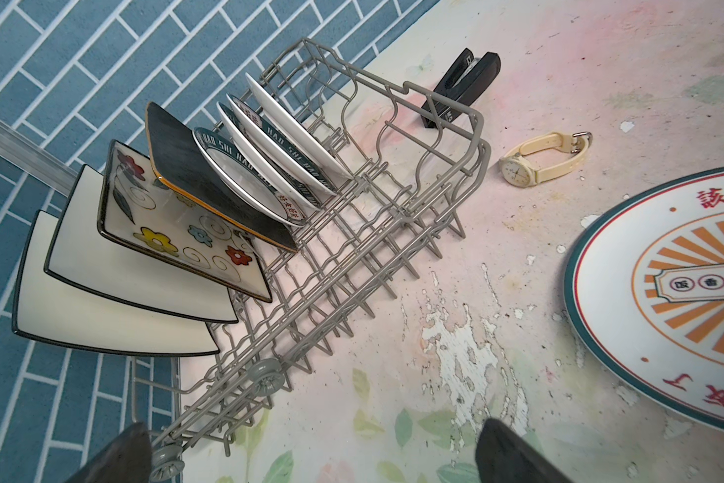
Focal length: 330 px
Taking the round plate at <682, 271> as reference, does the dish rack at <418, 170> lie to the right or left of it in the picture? Left
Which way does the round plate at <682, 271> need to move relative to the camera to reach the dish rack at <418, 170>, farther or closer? Farther
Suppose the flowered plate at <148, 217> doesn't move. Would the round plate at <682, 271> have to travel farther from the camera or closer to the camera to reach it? Farther
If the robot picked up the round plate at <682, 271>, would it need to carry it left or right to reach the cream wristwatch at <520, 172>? Left
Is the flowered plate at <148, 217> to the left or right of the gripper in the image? Left
